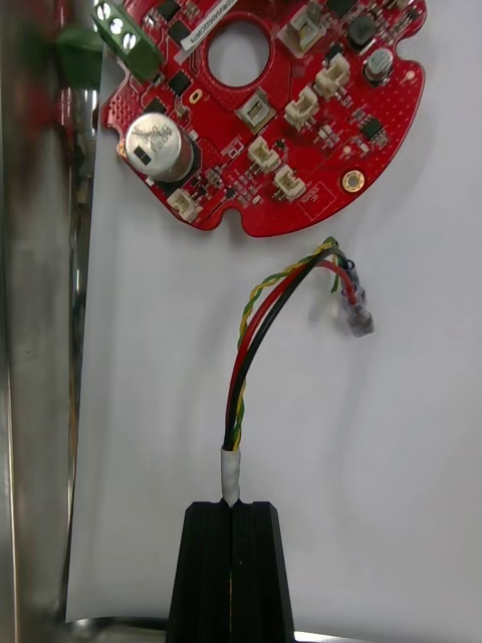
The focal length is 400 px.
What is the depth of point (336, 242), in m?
0.133
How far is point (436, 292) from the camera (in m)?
0.139
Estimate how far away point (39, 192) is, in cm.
11.5
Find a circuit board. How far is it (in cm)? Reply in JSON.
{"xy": [330, 101], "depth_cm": 11.1}
